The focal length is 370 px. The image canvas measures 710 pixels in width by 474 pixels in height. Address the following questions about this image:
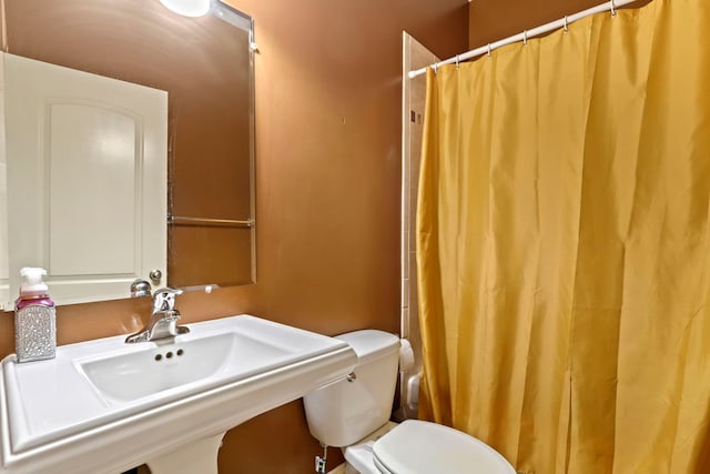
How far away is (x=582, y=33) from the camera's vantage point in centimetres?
127

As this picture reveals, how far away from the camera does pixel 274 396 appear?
70 centimetres

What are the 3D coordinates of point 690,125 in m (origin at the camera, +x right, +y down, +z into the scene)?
(1.01, -0.33, 1.10)

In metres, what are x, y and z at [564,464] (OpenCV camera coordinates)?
(0.74, 0.80, 1.29)

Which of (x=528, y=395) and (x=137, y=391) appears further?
(x=528, y=395)

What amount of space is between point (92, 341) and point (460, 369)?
132cm

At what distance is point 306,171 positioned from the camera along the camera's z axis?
1329 mm

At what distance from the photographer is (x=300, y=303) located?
4.33 ft

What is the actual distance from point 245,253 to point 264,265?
0.08 meters

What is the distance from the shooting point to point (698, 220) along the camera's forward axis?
1.11 m

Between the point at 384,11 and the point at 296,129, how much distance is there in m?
0.77

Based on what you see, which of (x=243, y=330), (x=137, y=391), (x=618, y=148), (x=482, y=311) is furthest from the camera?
(x=482, y=311)

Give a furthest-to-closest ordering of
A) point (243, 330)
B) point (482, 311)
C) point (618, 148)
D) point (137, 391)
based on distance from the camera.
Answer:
point (482, 311) → point (618, 148) → point (243, 330) → point (137, 391)

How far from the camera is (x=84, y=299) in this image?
86 cm

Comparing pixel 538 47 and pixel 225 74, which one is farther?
pixel 538 47

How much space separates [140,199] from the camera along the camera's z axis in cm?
96

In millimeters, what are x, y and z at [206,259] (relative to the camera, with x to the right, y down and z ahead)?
(-442, 66, 1094)

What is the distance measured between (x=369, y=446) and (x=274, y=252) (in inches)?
30.3

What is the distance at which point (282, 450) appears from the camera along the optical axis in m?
1.26

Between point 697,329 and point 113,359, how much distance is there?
61.7 inches

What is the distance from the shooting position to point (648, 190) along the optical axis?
117cm

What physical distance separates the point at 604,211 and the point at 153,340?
1.42m
